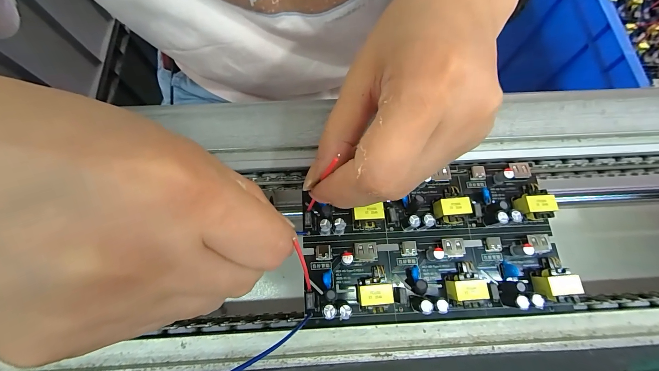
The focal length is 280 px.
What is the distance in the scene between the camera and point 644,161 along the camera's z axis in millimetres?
195

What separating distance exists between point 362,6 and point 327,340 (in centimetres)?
22.0

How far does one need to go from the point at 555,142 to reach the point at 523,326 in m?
0.120

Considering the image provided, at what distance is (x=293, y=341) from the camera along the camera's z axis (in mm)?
150

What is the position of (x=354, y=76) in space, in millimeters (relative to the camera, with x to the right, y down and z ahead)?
(12, -52, 133)

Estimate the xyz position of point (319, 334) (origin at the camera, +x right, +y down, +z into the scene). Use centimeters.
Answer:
(-0.6, 8.0, 15.1)

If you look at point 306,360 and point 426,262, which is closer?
point 306,360

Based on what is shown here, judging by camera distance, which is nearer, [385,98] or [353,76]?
[385,98]

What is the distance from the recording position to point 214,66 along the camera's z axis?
0.243 metres

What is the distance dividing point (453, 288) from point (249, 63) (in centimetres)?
23.2

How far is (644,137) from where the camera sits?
0.185 metres

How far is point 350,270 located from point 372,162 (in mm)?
90

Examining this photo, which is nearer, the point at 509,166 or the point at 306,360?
the point at 306,360

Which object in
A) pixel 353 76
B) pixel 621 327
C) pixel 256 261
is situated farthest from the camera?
pixel 621 327

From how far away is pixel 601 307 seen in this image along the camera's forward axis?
0.165m

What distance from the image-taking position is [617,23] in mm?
433

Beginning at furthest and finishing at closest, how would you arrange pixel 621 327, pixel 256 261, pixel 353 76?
pixel 621 327
pixel 353 76
pixel 256 261

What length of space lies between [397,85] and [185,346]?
0.164 meters

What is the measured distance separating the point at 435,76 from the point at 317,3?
150mm

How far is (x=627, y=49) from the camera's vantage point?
0.424 metres

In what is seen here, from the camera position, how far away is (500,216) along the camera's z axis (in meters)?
0.164

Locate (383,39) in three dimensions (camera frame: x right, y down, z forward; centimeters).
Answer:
(2.2, -5.9, 11.3)

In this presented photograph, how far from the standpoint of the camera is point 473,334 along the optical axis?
152 millimetres
